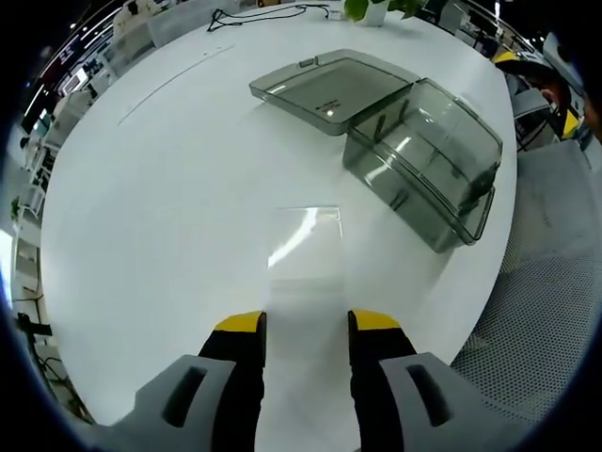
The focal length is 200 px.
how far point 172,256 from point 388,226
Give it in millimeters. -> 173 millimeters
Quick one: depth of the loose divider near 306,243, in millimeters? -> Estimated at 137 millimeters.
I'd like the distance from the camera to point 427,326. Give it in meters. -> About 0.115 meters from the camera.
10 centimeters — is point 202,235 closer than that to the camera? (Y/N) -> N
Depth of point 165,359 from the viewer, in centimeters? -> Its depth is about 10.4 centimeters.
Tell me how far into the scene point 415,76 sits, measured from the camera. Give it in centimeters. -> Roughly 15.9 centimeters.
